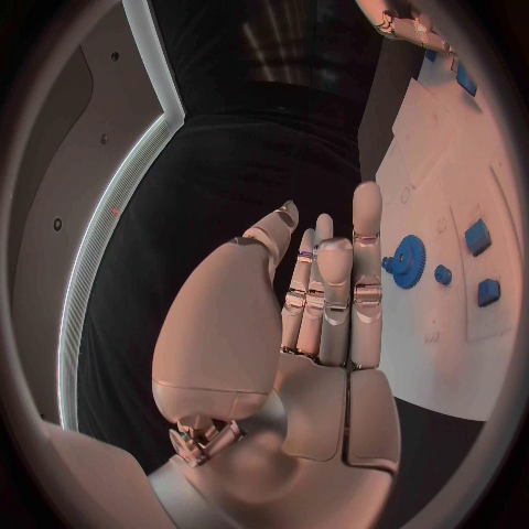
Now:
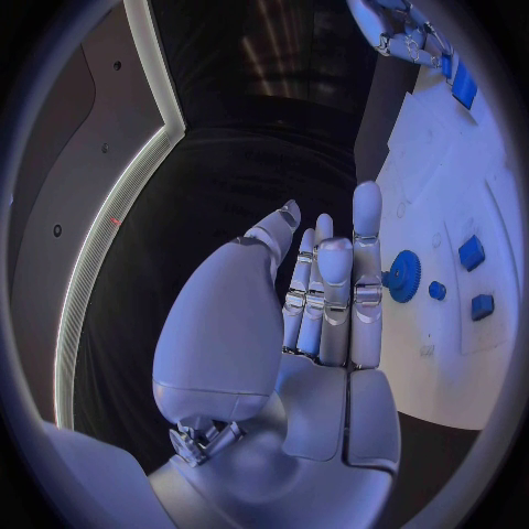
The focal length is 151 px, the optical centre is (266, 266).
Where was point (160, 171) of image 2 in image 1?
[160, 160]
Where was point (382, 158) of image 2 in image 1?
[387, 143]
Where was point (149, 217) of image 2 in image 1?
[149, 206]
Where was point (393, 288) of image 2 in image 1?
[398, 273]
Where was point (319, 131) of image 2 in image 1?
[321, 118]
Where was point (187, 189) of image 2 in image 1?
[188, 176]
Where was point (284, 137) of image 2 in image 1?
[286, 123]
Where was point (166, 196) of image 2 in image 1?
[167, 185]
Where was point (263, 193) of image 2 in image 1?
[265, 179]
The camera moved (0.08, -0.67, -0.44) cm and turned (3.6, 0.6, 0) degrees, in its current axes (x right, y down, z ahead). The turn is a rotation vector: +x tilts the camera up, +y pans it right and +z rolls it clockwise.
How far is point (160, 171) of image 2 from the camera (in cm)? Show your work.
Match in image 1: (160, 160)
Lens distortion: too large to triangulate
Depth by eye: about 108.7 cm
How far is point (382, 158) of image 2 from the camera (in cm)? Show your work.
Match in image 1: (387, 143)
Lens distortion: too large to triangulate
Depth by eye: about 26.8 cm
